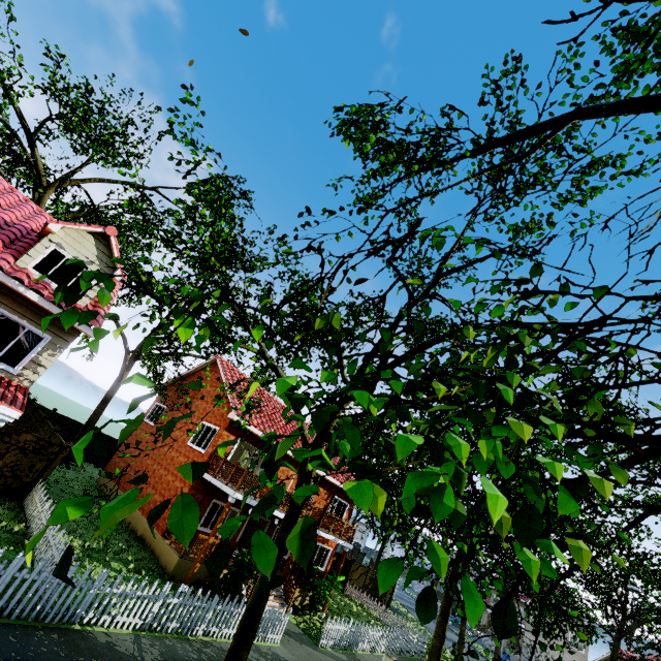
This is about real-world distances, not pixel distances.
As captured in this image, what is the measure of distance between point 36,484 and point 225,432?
7.37 m

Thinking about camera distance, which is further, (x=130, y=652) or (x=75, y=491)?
(x=75, y=491)

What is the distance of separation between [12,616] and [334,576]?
1476 centimetres

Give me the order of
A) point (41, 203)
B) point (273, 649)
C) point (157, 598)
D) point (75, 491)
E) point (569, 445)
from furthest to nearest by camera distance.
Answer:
point (41, 203), point (75, 491), point (273, 649), point (157, 598), point (569, 445)

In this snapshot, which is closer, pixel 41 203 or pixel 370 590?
pixel 41 203

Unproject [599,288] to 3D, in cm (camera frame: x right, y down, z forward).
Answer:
(173, -27, 212)

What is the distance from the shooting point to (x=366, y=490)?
884 mm

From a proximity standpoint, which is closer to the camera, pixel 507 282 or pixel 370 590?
pixel 507 282

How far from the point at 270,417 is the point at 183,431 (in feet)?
16.3

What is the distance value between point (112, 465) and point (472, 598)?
2612 cm

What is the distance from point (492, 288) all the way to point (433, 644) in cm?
1993

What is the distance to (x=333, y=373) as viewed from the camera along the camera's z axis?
1.39 metres

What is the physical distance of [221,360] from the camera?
21500mm

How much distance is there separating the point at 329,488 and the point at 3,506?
16.6m

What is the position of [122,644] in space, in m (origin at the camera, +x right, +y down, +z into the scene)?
(-5.25, 7.94, 8.34)

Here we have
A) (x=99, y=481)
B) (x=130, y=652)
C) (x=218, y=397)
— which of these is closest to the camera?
(x=218, y=397)

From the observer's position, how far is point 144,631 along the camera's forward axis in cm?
930

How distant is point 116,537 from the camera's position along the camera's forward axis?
13953mm

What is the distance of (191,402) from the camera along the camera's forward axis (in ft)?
67.9

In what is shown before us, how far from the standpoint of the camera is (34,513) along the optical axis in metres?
11.5

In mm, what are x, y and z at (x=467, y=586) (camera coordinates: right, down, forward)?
(480, 897, 1159)

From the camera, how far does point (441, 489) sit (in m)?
1.09

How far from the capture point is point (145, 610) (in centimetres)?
934
